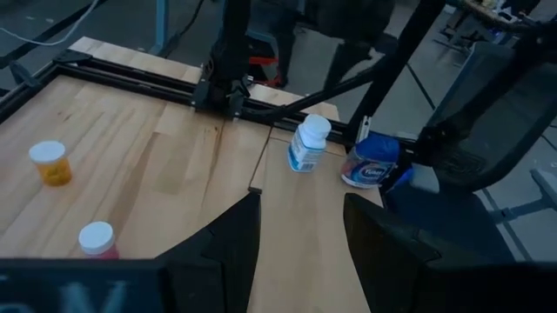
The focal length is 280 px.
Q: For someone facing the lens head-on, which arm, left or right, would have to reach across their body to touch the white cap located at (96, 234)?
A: left
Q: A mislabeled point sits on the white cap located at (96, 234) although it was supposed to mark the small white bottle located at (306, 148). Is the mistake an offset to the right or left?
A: left
